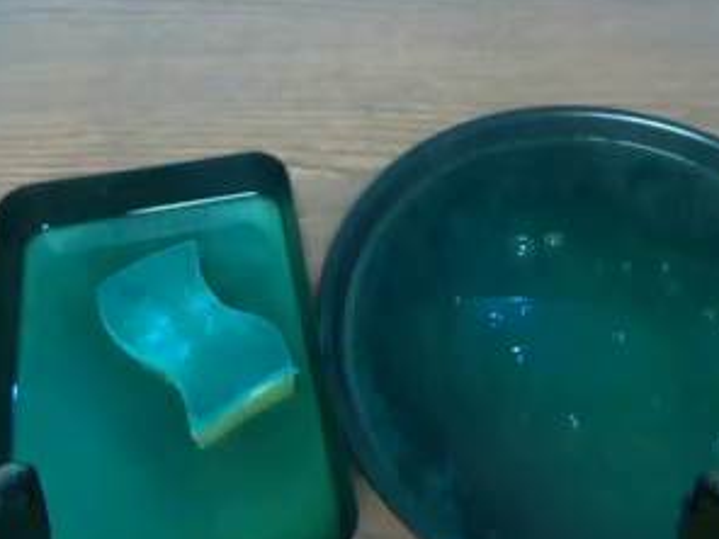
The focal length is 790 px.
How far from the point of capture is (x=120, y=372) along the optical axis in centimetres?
46.5

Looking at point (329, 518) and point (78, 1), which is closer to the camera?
point (329, 518)

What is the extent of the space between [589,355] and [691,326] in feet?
0.23

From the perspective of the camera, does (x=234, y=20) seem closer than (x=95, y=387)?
No

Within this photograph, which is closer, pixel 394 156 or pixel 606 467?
pixel 606 467

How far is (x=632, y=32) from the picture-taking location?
65.4 centimetres

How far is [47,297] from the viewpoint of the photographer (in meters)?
0.49

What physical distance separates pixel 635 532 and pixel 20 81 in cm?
53.8

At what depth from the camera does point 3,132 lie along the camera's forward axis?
0.58m

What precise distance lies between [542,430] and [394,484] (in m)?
0.09

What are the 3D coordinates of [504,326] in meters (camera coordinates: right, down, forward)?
(0.089, 0.035, 0.488)

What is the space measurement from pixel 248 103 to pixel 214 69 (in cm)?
4.9

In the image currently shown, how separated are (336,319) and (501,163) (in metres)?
0.17

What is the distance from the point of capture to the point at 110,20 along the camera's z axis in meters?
0.66

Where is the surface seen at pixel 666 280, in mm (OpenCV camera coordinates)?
(198, 7, 507)

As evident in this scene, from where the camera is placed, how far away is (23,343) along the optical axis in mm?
475

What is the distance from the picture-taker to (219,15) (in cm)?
66.2

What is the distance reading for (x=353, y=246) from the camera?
50.6 cm

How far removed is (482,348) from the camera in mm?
478

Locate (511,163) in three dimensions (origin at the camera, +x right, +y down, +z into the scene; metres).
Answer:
(0.107, -0.075, 0.554)

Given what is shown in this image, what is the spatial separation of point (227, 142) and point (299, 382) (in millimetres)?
207
